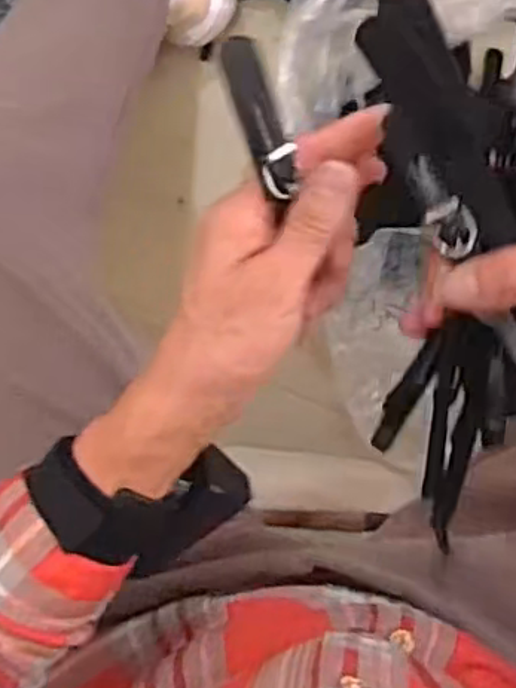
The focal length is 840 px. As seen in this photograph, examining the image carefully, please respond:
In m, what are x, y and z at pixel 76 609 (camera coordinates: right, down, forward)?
(-0.079, 0.116, 0.363)

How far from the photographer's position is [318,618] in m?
0.436

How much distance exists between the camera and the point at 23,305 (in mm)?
509

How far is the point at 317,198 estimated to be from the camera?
1.050ft

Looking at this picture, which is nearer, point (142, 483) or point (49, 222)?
point (142, 483)

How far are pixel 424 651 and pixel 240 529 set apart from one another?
12.2 centimetres

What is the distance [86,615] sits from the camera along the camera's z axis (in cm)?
37.3

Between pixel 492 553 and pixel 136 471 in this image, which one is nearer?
pixel 136 471

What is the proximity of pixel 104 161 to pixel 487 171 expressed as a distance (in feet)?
1.039

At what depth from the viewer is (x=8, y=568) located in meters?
0.335

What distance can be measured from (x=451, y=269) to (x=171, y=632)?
0.246 meters

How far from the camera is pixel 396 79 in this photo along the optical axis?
321mm

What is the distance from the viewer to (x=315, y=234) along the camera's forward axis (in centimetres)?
32.3

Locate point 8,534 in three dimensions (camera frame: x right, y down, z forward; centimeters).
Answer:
(-10.3, 7.8, 34.1)

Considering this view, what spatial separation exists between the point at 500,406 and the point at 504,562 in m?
0.142

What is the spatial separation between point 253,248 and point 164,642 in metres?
0.236

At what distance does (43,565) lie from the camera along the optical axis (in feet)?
1.098

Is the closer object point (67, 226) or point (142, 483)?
point (142, 483)

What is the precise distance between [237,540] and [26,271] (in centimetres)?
20.7

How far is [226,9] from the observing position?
0.765 metres

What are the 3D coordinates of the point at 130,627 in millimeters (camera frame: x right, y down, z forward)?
(-71, 157, 465)
